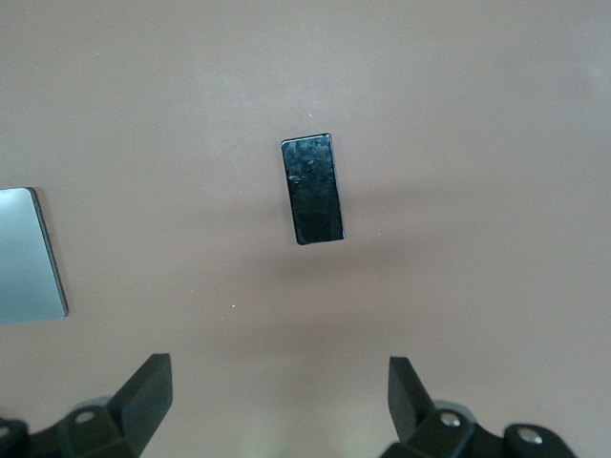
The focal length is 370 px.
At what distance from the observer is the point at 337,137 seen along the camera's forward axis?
529 mm

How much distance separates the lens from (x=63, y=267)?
0.57 metres

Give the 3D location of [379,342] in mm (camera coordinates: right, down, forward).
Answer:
(116, 182, 600)

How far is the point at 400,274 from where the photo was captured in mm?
574

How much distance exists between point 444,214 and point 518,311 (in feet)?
0.68

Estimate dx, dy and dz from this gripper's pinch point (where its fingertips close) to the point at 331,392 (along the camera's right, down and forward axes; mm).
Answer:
(51, 215, 459)

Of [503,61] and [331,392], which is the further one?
[331,392]

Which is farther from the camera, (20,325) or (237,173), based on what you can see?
(20,325)

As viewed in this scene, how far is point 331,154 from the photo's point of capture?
0.53 meters

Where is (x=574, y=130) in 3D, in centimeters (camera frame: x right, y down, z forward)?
(38.1, -14.4, 52.3)

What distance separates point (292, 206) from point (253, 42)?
0.761ft

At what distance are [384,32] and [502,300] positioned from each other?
0.44m

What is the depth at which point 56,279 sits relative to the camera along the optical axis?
0.57 m

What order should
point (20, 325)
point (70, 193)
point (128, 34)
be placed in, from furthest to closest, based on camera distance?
point (20, 325), point (70, 193), point (128, 34)

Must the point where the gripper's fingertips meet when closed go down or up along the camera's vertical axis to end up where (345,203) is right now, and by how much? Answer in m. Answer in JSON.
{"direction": "up", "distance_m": 0.100}

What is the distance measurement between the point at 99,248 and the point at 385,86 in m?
0.49

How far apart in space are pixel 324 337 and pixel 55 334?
440 millimetres

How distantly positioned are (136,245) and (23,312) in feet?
0.72

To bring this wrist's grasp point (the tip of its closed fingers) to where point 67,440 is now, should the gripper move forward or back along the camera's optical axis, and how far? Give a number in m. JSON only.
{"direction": "back", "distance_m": 0.067}

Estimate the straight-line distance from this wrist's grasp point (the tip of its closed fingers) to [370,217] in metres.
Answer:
0.41

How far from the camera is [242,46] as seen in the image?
50.1 cm

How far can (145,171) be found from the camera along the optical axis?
0.54m

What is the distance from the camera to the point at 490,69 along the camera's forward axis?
506 mm

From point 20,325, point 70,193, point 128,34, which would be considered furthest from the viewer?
point 20,325

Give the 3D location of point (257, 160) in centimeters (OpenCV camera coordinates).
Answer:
(-7.4, -10.1, 53.7)

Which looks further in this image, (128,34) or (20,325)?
(20,325)

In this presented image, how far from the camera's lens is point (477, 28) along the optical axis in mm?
494
